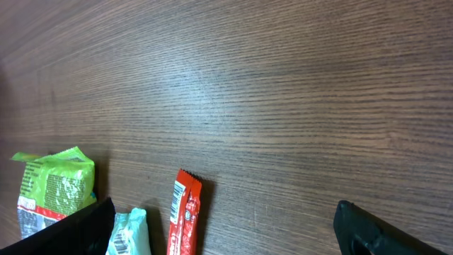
- Turn this picture upside down. Is the orange-red snack packet @ (185, 212) then on the right or left of the green snack packet @ (57, 193)?
Options: left | right
- left
- Taking error as where the robot ended minus where it should be, in image x increasing rightward: if it should be at the green snack packet @ (57, 193) but ended at the orange-red snack packet @ (185, 212), is the error positive or negative?
Options: positive | negative
- positive
